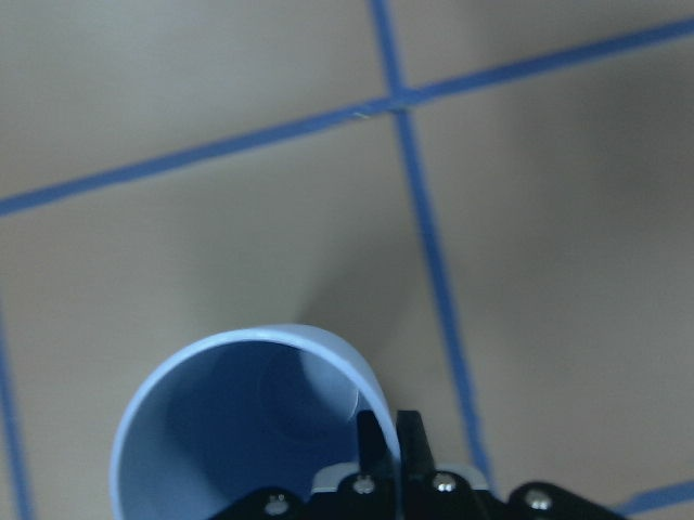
<question>Tell me if the surface at <679, 402> is nearer to the camera than 20cm.</question>
<answer>No.</answer>
<question>Can you tell how far the surface at <15, 376> is from the camera? A rough figure will do.</question>
<answer>26cm.</answer>
<question>How far does the camera sit from the surface at <506, 174>? A rough figure will do.</question>
<answer>24cm.</answer>
<question>Let me know the depth of the surface at <527, 303>. A rough figure will do.</question>
<answer>25cm.</answer>
<question>how far away is the surface at <565, 60> from the camera in this shot
A rough figure will do.</question>
<answer>24cm.</answer>
<question>Based on this photo, what's the distance between the surface at <527, 303> and the surface at <679, 402>? A rough figure will do.</question>
<answer>9cm.</answer>
<question>Tell me how far it is between the surface at <392, 146> and the surface at <15, 376>. A rough figure will do.</question>
<answer>23cm.</answer>
<question>how far away is the surface at <266, 265> from the camera in this shot
A rough figure will do.</question>
<answer>25cm.</answer>
